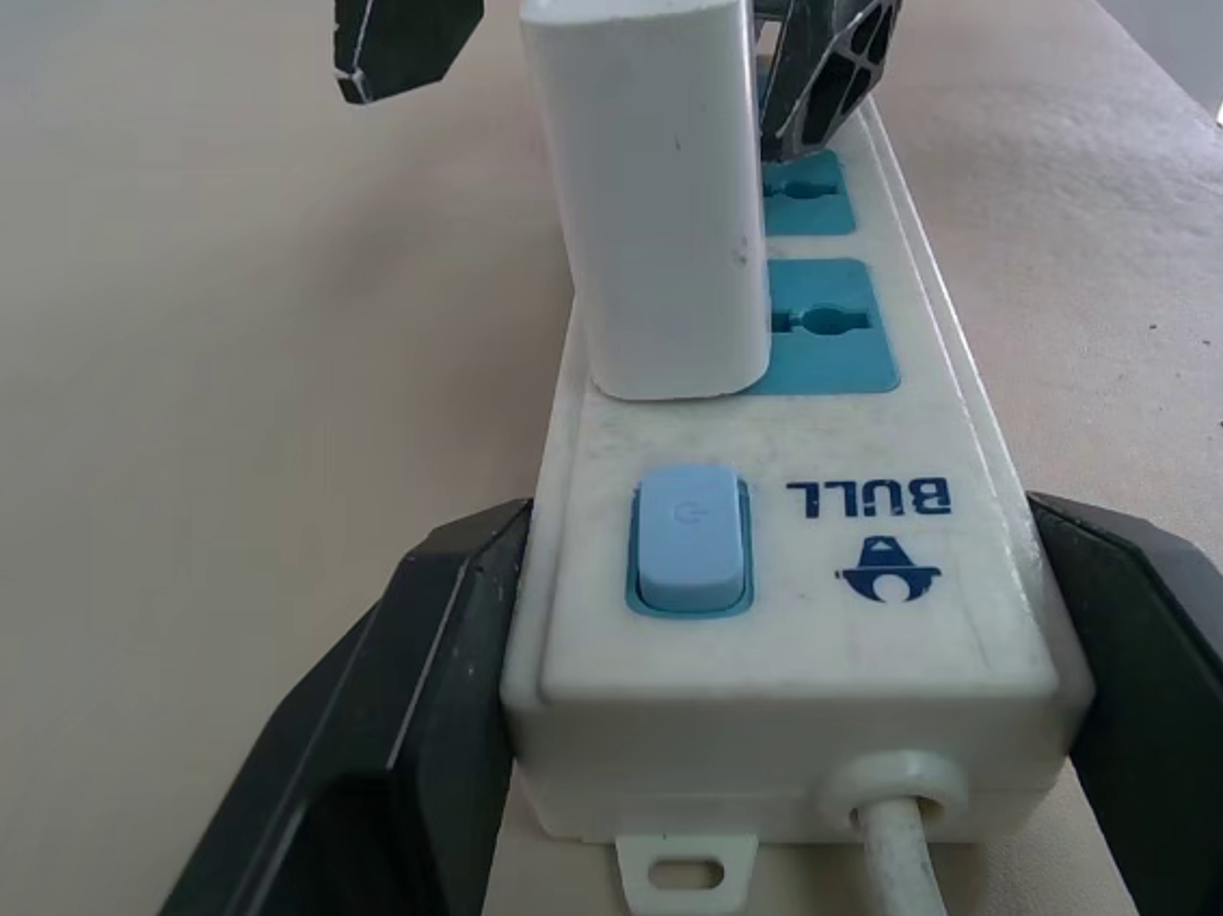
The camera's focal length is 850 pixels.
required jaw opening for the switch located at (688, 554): 1.1 cm
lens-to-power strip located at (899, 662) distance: 7.9 cm
